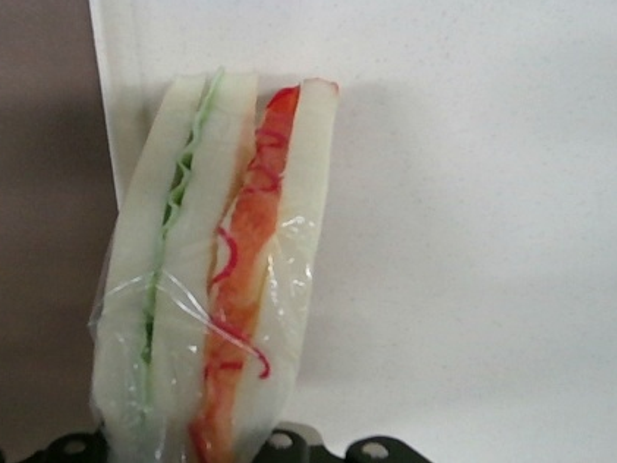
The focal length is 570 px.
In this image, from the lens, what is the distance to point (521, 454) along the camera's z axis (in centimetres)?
24.8

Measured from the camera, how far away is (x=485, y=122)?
0.196 metres

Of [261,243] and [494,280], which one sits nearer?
[261,243]

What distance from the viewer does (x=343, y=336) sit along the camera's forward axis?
0.739 feet

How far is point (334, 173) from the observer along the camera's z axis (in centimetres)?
20.1

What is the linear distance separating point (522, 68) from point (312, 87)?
75 mm

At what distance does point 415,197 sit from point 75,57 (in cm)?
12.8

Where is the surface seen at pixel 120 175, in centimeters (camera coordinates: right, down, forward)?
(-6.7, -2.0, 19.8)

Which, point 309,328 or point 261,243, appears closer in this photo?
point 261,243

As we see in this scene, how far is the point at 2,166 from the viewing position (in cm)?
20.1

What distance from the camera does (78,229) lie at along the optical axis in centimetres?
21.0

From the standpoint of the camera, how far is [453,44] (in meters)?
0.187

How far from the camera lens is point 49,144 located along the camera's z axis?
7.80 inches

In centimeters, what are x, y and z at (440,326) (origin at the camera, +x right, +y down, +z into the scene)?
(5.0, 3.6, 22.4)

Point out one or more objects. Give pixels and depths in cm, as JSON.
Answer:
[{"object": "tray", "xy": [494, 147], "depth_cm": 19.9}, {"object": "sandwich", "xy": [216, 292], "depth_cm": 12.2}]

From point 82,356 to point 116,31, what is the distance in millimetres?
132

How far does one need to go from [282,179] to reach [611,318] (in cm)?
15.4

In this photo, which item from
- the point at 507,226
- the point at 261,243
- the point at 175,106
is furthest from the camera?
the point at 507,226
